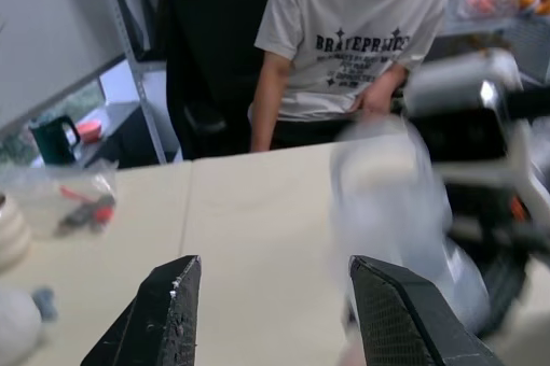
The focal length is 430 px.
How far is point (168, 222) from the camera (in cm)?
56.8
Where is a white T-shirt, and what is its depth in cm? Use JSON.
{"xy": [341, 29], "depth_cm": 101.6}
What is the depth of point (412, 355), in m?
0.07
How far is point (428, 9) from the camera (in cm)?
101.3
